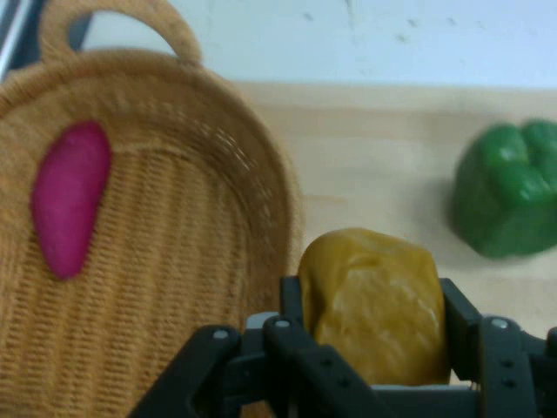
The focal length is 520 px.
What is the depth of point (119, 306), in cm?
38.0
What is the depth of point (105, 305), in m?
0.381
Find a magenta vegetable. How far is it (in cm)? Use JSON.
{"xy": [70, 198], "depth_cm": 36.0}
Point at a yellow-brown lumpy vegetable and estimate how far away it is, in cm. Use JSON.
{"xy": [376, 305], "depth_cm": 15.3}
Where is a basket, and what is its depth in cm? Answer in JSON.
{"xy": [192, 288], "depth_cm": 37.6}
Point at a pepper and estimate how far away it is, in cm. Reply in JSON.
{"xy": [509, 186], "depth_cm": 28.5}
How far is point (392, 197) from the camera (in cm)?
37.8
